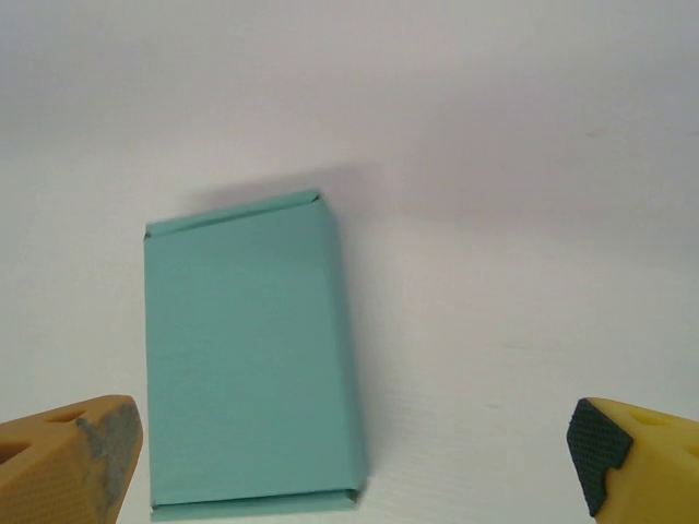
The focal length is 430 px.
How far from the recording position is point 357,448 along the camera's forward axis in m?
0.212

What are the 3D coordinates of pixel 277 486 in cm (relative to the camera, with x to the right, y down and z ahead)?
(-3.4, 10.4, 19.5)

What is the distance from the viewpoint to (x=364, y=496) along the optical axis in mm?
224

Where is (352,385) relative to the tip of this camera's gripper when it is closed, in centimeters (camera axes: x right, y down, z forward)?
(-0.1, 3.0, 13.2)

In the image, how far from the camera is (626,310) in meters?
0.217

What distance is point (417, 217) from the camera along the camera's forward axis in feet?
0.823

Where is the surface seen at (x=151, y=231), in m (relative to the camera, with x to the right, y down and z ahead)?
(-0.114, -0.017, 0.242)

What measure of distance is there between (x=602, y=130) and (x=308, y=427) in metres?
0.226

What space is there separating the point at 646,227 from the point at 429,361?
5.31 inches

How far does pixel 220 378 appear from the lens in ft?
0.698

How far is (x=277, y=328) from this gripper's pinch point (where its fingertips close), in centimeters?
12.6

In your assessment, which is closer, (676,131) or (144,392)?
(676,131)

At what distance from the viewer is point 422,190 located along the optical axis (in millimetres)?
254

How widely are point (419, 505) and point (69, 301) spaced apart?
0.259 metres

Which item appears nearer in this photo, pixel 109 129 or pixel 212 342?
pixel 212 342

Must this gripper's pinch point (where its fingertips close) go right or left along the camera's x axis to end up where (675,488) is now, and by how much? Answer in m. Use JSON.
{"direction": "right", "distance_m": 0.049}

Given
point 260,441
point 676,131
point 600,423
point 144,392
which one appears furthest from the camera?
point 144,392

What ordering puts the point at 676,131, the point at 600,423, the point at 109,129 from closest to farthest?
the point at 600,423 → the point at 676,131 → the point at 109,129

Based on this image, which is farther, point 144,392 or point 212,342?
point 144,392

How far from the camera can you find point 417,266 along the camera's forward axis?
0.245 meters

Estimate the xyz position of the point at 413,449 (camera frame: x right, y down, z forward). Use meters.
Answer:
(0.032, 0.099, 0.224)

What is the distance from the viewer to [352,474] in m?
0.195

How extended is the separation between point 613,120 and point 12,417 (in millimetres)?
417

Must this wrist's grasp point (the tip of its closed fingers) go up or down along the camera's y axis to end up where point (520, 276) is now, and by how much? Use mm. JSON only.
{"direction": "up", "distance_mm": 27}

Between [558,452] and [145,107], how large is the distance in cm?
34.4

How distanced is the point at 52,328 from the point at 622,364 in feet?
1.141

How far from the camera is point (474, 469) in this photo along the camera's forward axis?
21.6 cm
